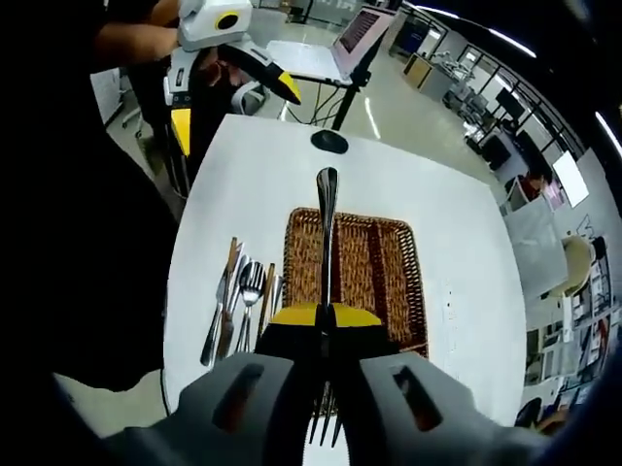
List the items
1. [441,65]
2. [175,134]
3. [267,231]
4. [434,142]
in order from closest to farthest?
[175,134] → [267,231] → [434,142] → [441,65]

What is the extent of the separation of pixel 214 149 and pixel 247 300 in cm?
34.2

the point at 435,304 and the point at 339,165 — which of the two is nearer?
the point at 435,304

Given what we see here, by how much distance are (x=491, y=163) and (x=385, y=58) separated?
13.205 ft

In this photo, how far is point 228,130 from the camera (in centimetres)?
45.3

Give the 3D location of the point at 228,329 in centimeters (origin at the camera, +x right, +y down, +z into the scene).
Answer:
(-14.2, 17.3, 25.8)

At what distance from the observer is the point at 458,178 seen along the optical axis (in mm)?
682

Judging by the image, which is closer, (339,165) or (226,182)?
(226,182)

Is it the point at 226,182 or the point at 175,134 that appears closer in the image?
the point at 175,134

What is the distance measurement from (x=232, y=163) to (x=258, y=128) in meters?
0.140

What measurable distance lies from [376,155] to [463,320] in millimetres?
527

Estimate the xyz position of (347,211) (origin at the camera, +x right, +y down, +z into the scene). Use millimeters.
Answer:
(56, -14, 444)

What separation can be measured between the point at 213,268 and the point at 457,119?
17.829ft

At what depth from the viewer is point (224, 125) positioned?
0.457 m

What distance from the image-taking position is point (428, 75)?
3.209m

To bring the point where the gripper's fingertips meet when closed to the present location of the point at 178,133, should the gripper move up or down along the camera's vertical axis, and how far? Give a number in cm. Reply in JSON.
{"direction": "up", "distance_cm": 13.1}

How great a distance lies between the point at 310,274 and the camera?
1.138 ft

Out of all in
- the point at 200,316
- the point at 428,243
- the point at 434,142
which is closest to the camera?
the point at 200,316

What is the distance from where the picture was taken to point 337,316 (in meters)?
0.091

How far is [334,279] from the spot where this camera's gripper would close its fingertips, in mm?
212

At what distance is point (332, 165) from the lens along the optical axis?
1.623 ft

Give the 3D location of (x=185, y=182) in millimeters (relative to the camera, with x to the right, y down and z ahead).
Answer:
(-485, -126, 608)

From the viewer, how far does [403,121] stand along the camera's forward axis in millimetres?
2455

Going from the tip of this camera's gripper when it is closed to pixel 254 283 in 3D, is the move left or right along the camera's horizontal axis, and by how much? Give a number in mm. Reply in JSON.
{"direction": "left", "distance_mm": 120}

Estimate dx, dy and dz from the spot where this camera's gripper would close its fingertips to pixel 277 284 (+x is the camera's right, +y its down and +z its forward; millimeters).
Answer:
(-85, 57, 196)

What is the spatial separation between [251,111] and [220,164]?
0.644 metres

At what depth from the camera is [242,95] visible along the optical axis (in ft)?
2.124
